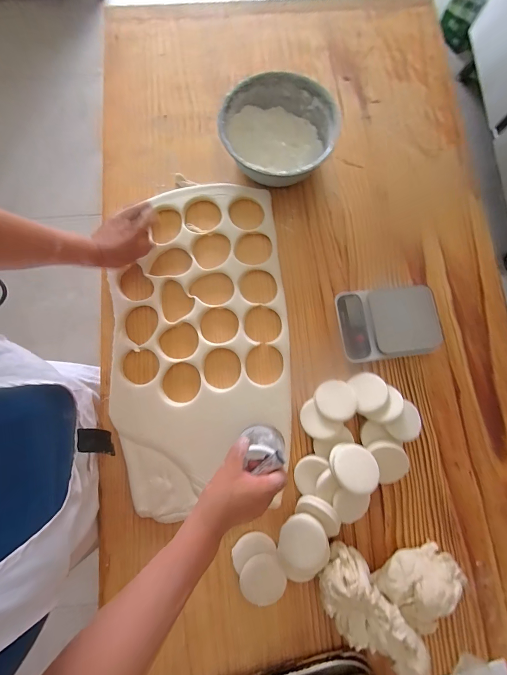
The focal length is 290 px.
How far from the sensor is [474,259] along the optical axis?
56.7 cm

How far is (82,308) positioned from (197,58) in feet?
3.31

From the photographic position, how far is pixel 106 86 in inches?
28.00

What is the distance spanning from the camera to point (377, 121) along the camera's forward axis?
0.60m

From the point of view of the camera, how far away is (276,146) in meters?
0.54

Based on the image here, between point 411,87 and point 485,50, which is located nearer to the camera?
point 411,87

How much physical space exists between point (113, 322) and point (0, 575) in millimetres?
418

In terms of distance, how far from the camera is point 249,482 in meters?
0.34

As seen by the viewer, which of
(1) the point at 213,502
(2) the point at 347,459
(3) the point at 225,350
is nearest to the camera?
(1) the point at 213,502

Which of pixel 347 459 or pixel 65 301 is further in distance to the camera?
pixel 65 301

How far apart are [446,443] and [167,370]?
0.51 m

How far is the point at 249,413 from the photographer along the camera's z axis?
19.92 inches

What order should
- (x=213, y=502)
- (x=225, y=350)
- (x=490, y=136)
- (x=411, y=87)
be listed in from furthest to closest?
(x=490, y=136)
(x=411, y=87)
(x=225, y=350)
(x=213, y=502)

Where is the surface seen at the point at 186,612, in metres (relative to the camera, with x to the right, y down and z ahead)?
(-0.109, 0.451, 0.472)

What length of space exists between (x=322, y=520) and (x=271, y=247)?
0.47 meters

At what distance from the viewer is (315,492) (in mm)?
461

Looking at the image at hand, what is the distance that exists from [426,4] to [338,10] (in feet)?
0.61

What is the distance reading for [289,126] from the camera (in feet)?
1.85

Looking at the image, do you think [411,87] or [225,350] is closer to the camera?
[225,350]

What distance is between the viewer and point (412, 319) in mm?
504

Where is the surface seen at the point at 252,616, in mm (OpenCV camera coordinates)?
(-2, 454, 469)

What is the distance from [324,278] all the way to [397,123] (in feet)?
1.23

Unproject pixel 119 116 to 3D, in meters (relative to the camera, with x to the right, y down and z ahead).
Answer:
(-0.297, -0.489, 0.637)
